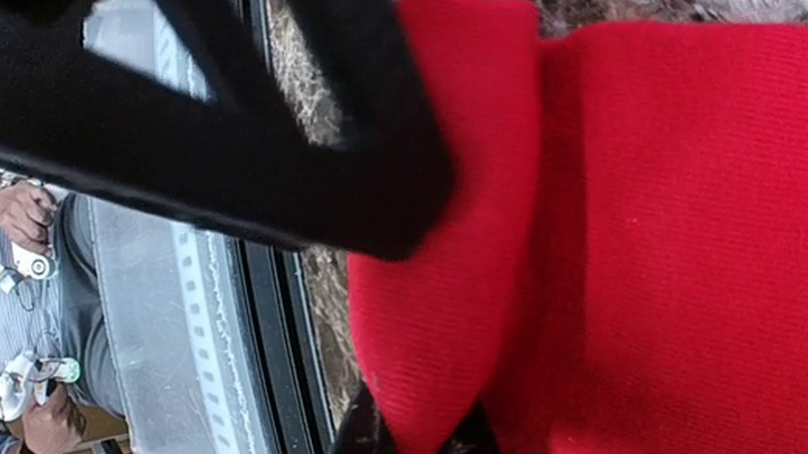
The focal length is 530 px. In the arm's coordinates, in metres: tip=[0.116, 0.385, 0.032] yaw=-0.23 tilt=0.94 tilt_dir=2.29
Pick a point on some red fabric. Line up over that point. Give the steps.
Red fabric: pixel (669, 270)
Going straight down, the gripper lands at: (476, 381)
Offset right in the image ≈ 0.032 m
Offset up in the image ≈ 0.025 m
Image right, in the arm's axes = (cos(yaw), sin(yaw)) = (cos(-0.23), sin(-0.23)) = (0.974, -0.228)
Image up, in the arm's axes = (-sin(yaw), cos(yaw)) = (0.228, 0.974)
Move = offset right · image right + offset up · image up = 0.032 · (0.974, -0.228) + 0.025 · (0.228, 0.974) = (0.037, 0.017) m
New position = tip + move = (0.116, 0.385) + (0.037, 0.017) = (0.153, 0.402) m
Length of the move = √(0.037² + 0.017²) = 0.041 m
Already lined up (within 0.02 m)? 0.041 ≥ 0.02, so no
